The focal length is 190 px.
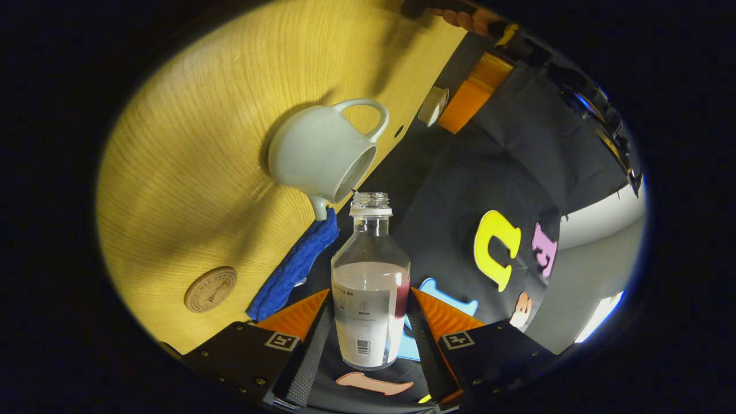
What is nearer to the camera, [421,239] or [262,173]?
[262,173]

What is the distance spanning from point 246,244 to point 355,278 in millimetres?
136

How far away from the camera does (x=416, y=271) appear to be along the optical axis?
0.544 m

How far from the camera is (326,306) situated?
0.112 m

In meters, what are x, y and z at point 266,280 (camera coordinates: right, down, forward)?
(-0.191, 0.147, 0.282)

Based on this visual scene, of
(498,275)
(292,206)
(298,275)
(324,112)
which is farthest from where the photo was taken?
(498,275)

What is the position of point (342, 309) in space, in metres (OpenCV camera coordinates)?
(-0.019, 0.081, 0.115)

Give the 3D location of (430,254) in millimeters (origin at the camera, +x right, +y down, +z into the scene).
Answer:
(209, 162, 572)

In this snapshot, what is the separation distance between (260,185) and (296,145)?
6.0cm

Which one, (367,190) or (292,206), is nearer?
(292,206)

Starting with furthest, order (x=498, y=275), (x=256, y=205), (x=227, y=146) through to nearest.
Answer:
(x=498, y=275) → (x=256, y=205) → (x=227, y=146)

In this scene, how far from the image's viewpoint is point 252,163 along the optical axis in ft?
0.359

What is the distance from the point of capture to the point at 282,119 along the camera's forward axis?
107mm

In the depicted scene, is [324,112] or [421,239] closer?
[324,112]

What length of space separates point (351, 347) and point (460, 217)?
25.75 inches

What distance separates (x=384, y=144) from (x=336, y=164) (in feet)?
1.608

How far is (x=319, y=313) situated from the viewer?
0.098 metres

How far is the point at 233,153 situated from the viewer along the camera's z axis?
8.6 cm

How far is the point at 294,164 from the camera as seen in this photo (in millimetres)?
109

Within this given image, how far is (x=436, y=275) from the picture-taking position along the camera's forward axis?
546 mm

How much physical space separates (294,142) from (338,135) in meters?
0.030

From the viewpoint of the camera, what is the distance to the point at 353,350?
116 millimetres

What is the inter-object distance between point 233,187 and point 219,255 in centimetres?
8.0
